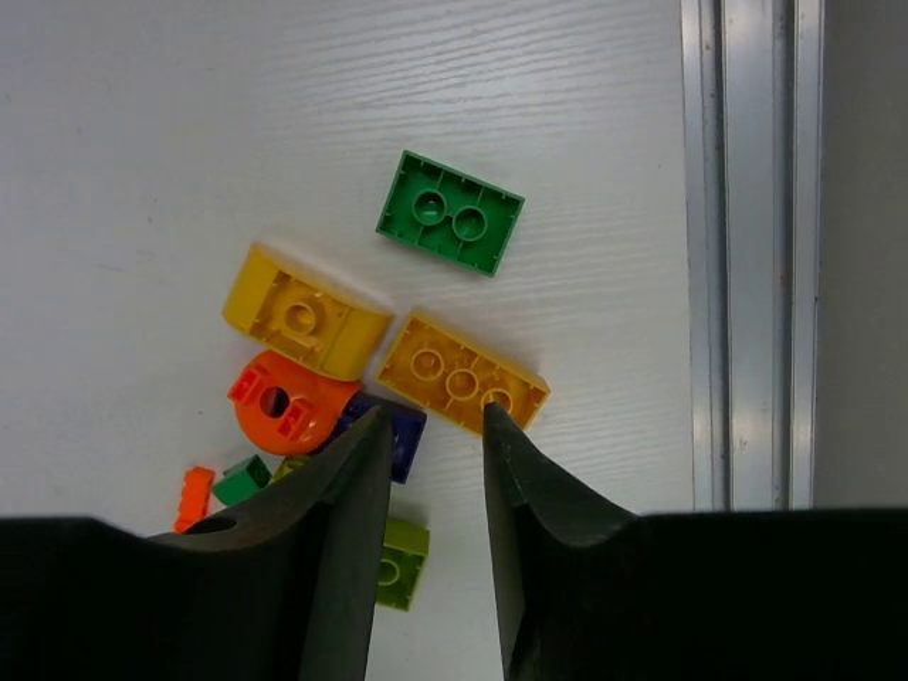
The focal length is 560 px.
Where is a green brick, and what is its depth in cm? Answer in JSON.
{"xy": [453, 212], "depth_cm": 21.0}
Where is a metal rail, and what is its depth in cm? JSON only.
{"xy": [746, 254], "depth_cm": 24.7}
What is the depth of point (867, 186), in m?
0.226
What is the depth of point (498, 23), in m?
0.209
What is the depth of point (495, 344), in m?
0.240
